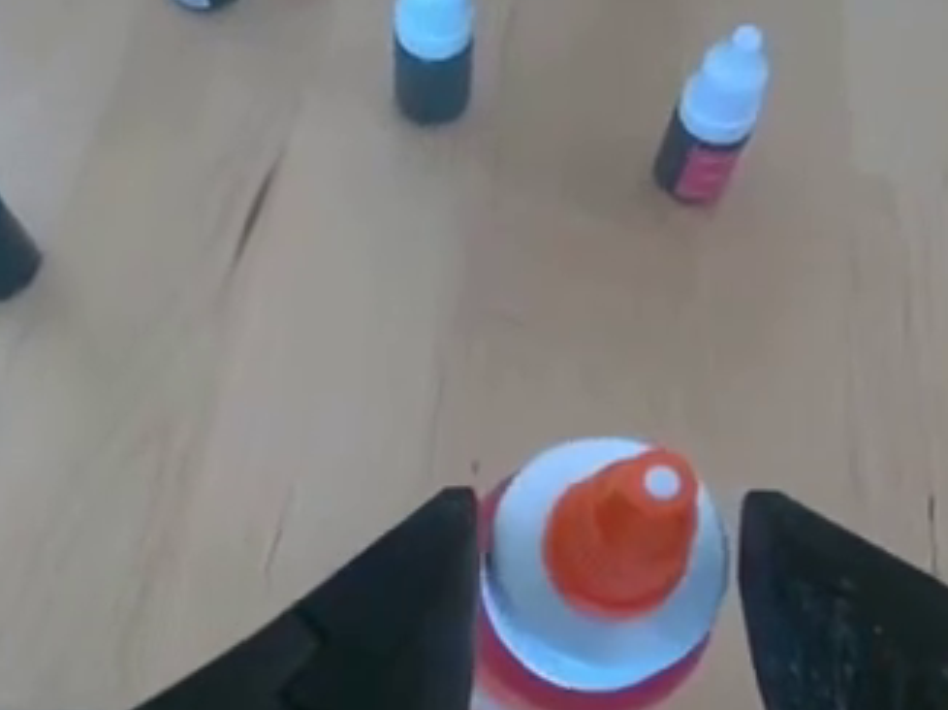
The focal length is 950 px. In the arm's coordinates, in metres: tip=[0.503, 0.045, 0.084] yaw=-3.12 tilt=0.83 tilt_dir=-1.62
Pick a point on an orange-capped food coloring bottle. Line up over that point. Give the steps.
Orange-capped food coloring bottle: at (597, 577)
Where the gripper would land: (618, 561)
Gap right in the image ~ -0.004 m
Gap up in the image ~ -0.004 m
Image right, in the arm's axes = (cos(yaw), sin(yaw)) = (cos(-3.12), sin(-3.12)) = (-1.000, -0.022)
Image up, in the arm's axes = (-sin(yaw), cos(yaw)) = (0.022, -1.000)
Move = gap right * image right + gap up * image up = -0.004 * (-1.000, -0.022) + (-0.004) * (0.022, -1.000) = (0.004, 0.004) m
New position = tip + move = (0.503, 0.045) + (0.004, 0.004) = (0.507, 0.049) m
Length of the move = sqrt(0.004**2 + 0.004**2) = 0.006 m
Lined up before moving (within 0.02 m)? 0.006 < 0.02, so yes
